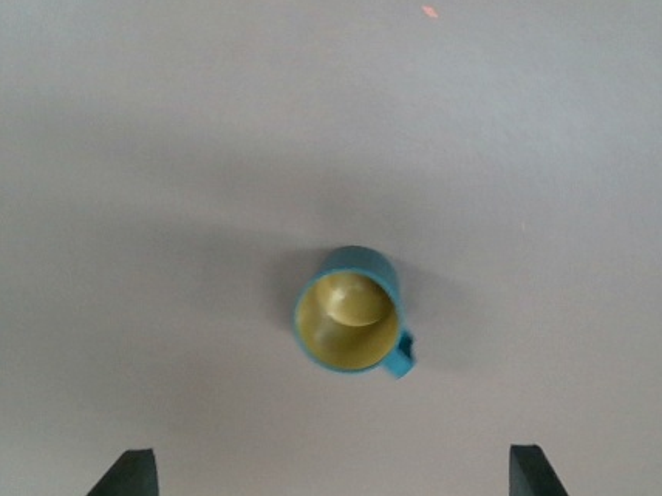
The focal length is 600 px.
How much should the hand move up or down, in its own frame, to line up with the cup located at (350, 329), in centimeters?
6 centimeters down.
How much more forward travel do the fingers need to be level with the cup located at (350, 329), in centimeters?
36 centimeters.
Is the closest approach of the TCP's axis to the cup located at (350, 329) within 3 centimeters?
no
